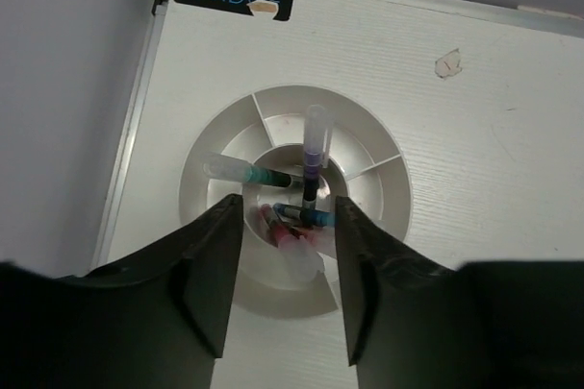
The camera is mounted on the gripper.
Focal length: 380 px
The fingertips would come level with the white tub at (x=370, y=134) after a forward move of 9.4 cm.
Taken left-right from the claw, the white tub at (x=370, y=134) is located 5.2 cm right.
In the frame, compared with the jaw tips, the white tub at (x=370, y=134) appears higher.
